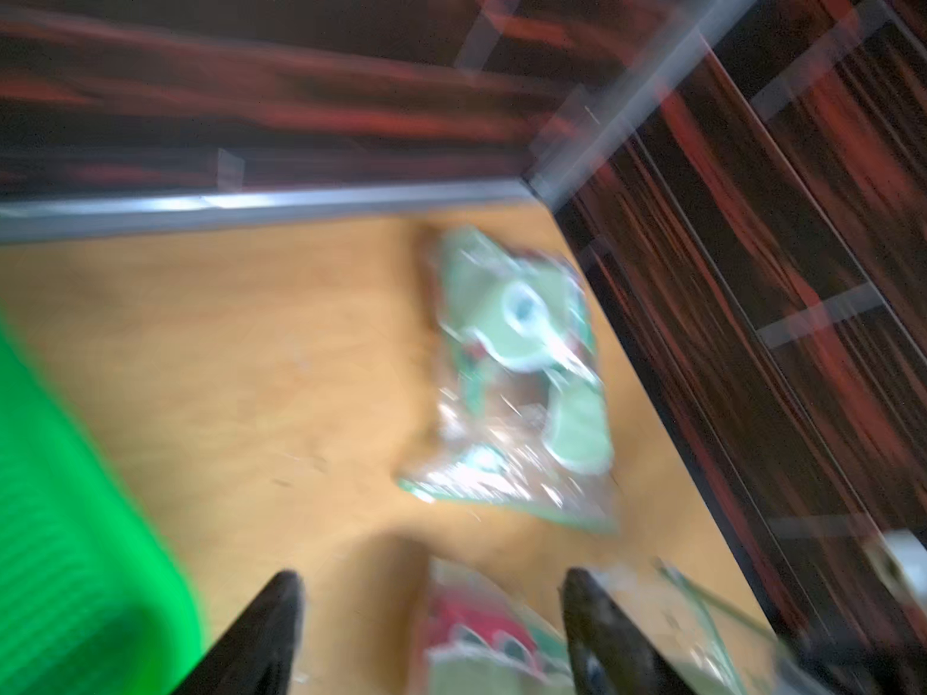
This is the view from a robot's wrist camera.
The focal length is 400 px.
(1) Please say distance from gripper finger tip until the green basket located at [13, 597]. No need to be exact. Tell me briefly.
Solution: Close to 31 cm.
